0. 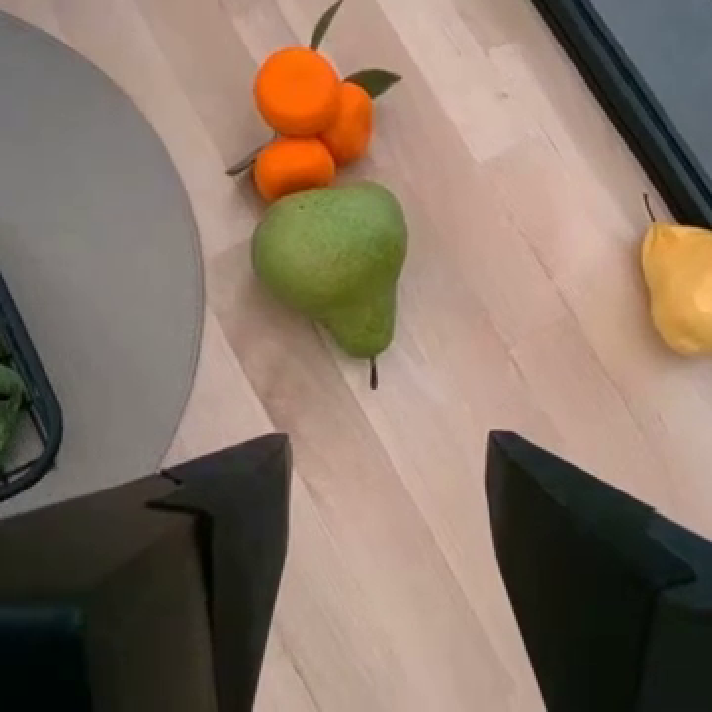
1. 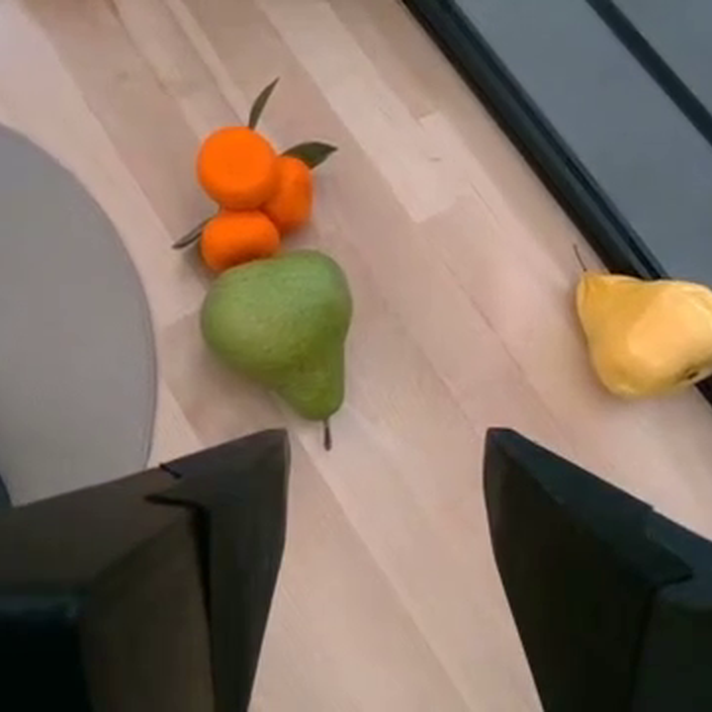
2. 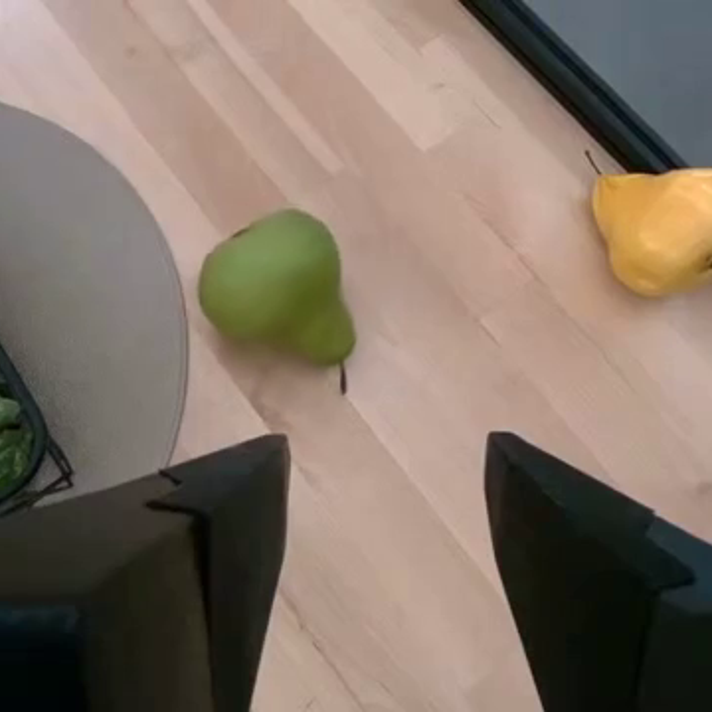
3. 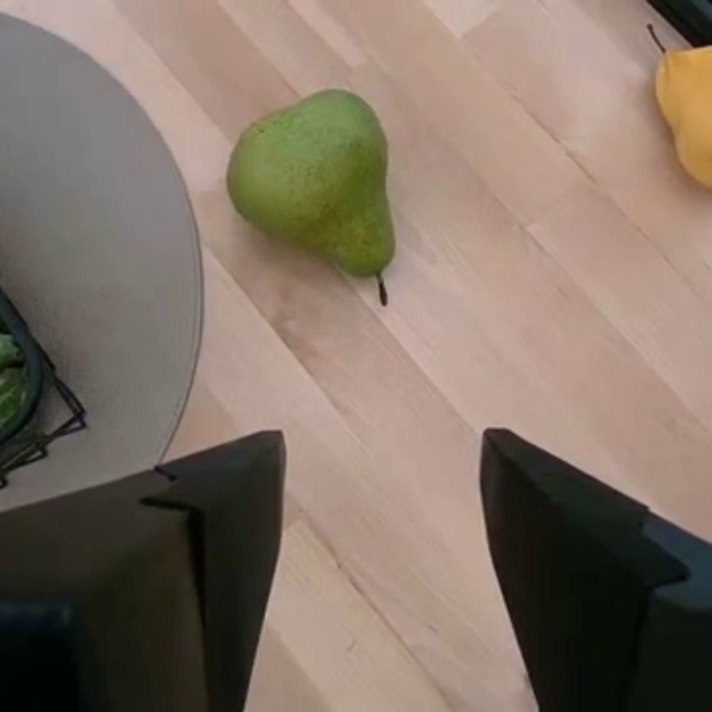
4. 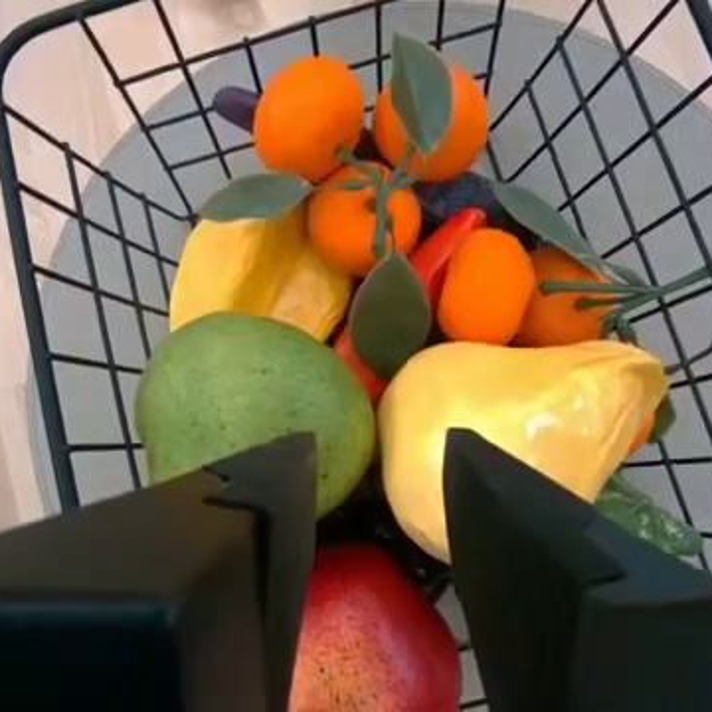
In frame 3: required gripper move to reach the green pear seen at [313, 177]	13 mm to the left, 29 mm up, 206 mm forward
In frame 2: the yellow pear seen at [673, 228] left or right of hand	right
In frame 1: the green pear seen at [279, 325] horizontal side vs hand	left
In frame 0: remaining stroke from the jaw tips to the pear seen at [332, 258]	204 mm
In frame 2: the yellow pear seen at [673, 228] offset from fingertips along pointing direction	259 mm
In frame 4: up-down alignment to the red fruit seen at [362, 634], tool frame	85 mm down
